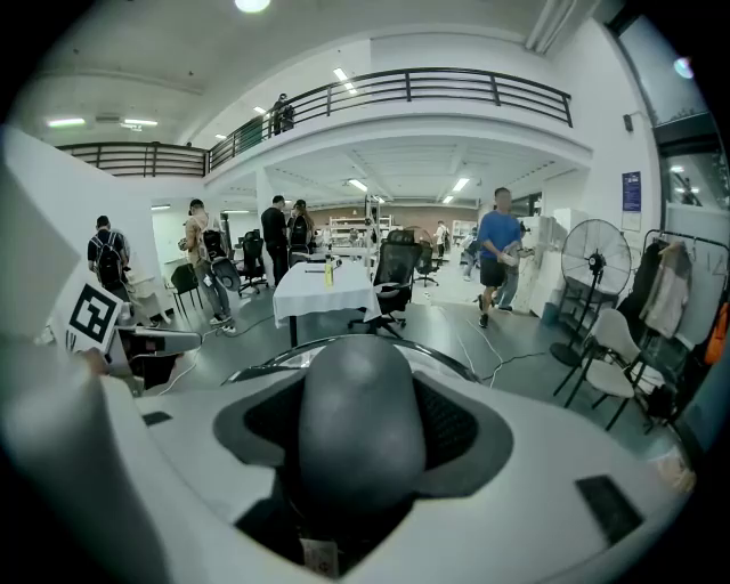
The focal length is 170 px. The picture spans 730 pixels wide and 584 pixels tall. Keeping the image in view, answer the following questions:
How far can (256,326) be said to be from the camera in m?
1.948

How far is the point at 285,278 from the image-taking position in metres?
1.306

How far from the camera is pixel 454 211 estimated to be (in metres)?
4.668

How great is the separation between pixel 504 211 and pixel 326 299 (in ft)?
7.225

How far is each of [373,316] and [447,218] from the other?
5.080 meters

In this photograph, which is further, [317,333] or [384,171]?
[384,171]

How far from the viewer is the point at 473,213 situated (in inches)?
176.69

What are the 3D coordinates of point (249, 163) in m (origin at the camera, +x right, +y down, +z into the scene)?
(-2.271, -2.522, 2.653)

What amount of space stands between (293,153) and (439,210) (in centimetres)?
434.3

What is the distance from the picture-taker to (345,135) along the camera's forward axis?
2000mm

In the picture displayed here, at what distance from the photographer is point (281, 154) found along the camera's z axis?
94.31 inches

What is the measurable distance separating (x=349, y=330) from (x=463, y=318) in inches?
60.65

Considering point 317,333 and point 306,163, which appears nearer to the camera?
point 317,333

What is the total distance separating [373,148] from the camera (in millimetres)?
2659

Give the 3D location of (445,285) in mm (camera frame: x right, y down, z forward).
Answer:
(2047, -66, 3971)

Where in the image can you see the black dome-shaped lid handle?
(361,392)

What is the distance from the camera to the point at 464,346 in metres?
1.570
